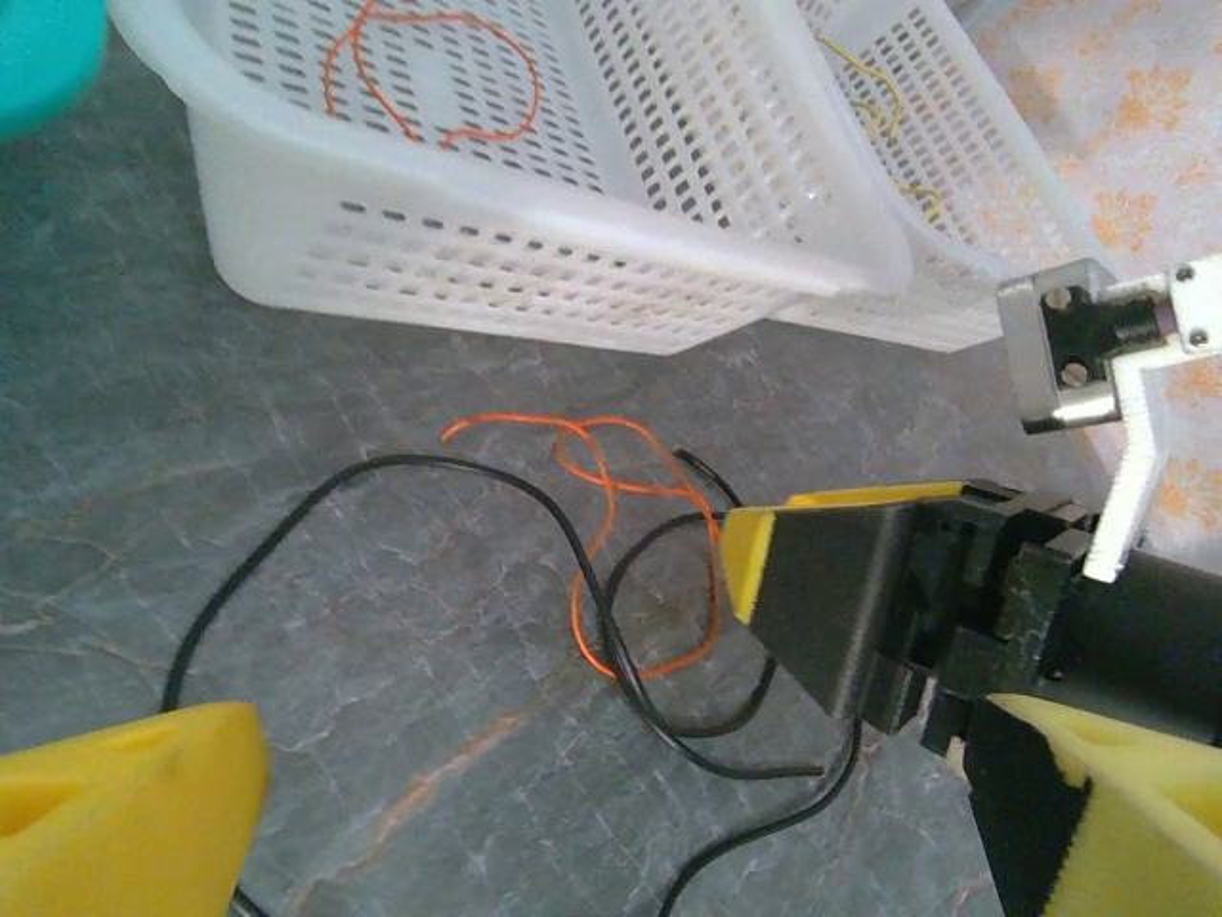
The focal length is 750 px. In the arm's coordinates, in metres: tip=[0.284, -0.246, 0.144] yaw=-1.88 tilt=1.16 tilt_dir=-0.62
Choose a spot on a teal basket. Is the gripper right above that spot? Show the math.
Teal basket: at (52, 39)
Where the gripper would land: (313, 852)
Gap right in the image ~ -0.095 m
Gap up in the image ~ 0.096 m
Image right, in the arm's axes = (cos(yaw), sin(yaw)) = (cos(-1.88), sin(-1.88)) = (-0.304, -0.953)
Image up, in the arm's axes = (-sin(yaw), cos(yaw)) = (0.953, -0.304)
Move = gap right * image right + gap up * image up = -0.095 * (-0.304, -0.953) + 0.096 * (0.953, -0.304) = (0.120, 0.061) m
Goal = tip + move = (0.284, -0.246) + (0.120, 0.061) = (0.404, -0.185) m
Distance to move = sqrt(0.120**2 + 0.061**2) = 0.135 m
Lined up (within 0.02 m)? 0.135 >= 0.02, so no
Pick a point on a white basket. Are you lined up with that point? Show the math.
White basket: at (684, 191)
Where the gripper would land: (313, 852)
Gap right in the image ~ 0.099 m
Gap up in the image ~ 0.284 m
Image right, in the arm's axes = (cos(yaw), sin(yaw)) = (cos(-1.88), sin(-1.88)) = (-0.304, -0.953)
Image up, in the arm's axes = (-sin(yaw), cos(yaw)) = (0.953, -0.304)
Move = gap right * image right + gap up * image up = 0.099 * (-0.304, -0.953) + 0.284 * (0.953, -0.304) = (0.241, -0.181) m
Goal = tip + move = (0.284, -0.246) + (0.241, -0.181) = (0.525, -0.427) m
Distance to move = sqrt(0.241**2 + (-0.181)**2) = 0.301 m
Lined up (within 0.02 m)? 0.301 >= 0.02, so no
